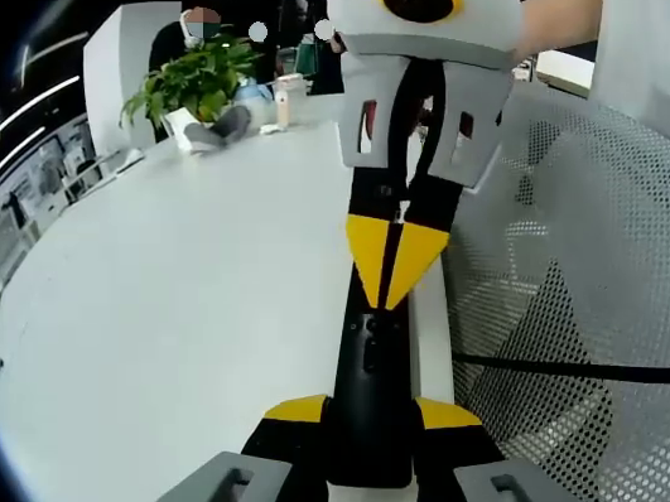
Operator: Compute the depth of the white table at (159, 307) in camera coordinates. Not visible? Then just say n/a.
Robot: I'd say 0.189 m.
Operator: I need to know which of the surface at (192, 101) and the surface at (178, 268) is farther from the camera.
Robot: That's the surface at (192, 101).
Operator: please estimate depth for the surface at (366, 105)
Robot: I'd say 0.111 m.
